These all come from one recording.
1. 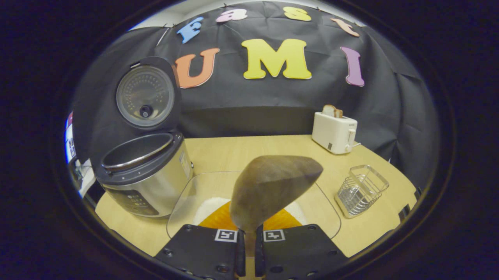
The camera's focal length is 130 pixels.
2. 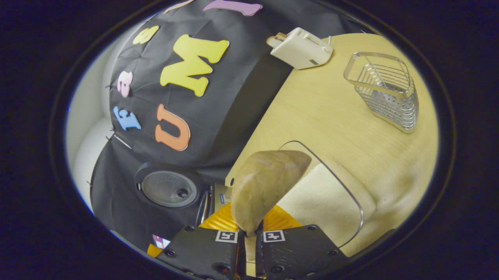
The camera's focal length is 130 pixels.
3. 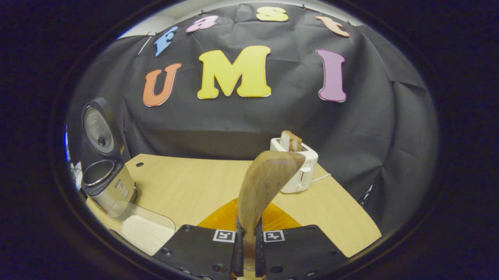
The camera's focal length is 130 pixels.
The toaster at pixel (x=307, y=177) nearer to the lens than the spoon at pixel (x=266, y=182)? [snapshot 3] No.
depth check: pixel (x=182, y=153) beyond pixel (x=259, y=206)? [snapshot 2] Yes.
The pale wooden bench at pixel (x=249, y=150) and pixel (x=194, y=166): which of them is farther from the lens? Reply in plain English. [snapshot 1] The farther one is the pale wooden bench at pixel (x=249, y=150).
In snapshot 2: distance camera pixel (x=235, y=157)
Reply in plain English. Around 896mm.
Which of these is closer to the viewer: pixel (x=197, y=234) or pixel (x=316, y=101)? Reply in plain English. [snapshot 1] Pixel (x=197, y=234) is closest.
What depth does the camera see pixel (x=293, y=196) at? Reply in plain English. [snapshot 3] Close to 393mm.
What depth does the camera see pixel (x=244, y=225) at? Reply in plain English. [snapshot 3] That's 82mm.
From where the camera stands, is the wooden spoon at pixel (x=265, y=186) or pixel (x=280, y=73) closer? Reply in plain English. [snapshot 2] It's the wooden spoon at pixel (x=265, y=186).
